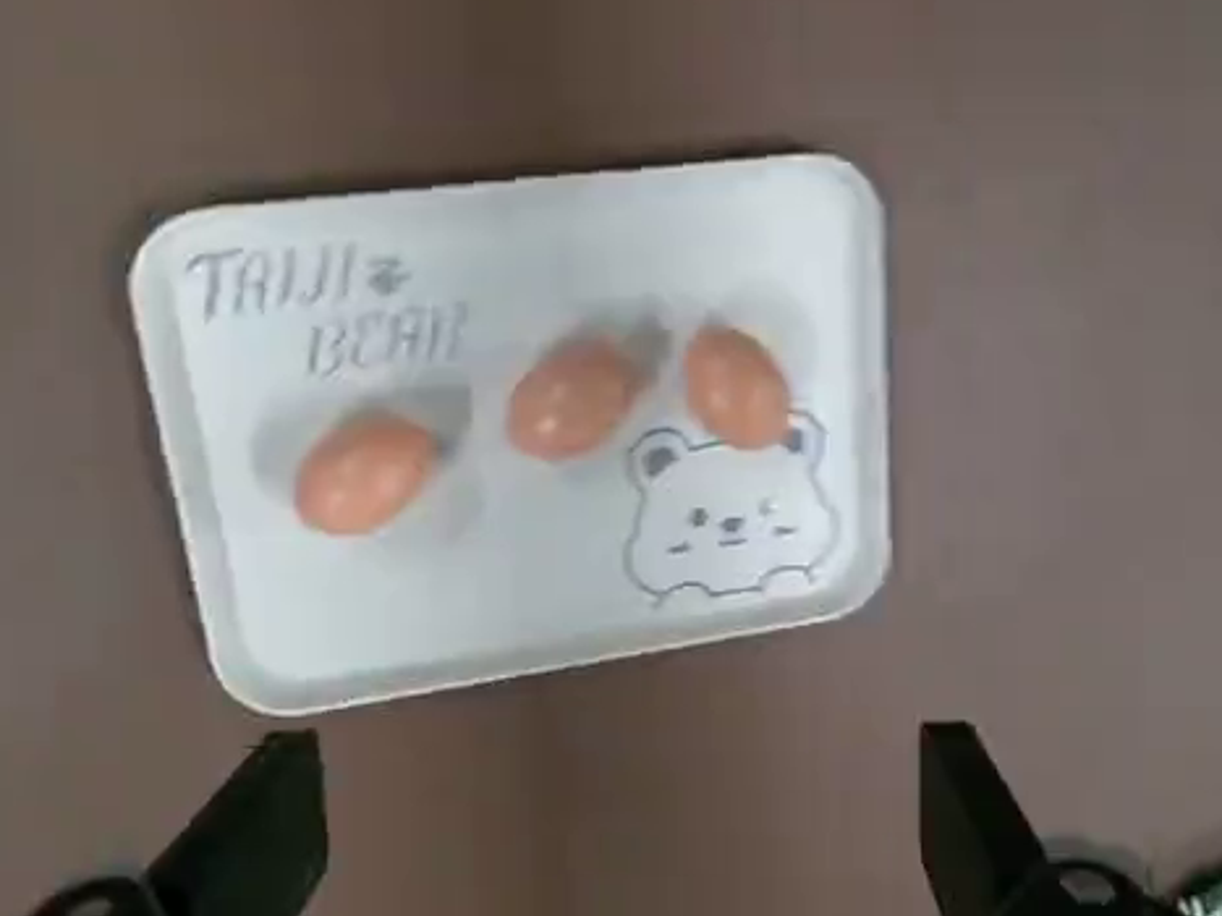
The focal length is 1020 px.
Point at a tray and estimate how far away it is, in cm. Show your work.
Location: (242, 611)
Edge pixels: (169, 469), (888, 400)
Size in the image = sqrt((888 - 169)^2 + (469 - 400)^2) = 722 px
True size: about 31.4 cm
Depth = focal length * true size / size in the image = 1020 * 31.4 / 722 = 44.4 cm
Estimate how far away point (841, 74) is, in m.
0.44
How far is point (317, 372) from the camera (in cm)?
42.0
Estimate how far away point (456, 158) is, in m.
0.41
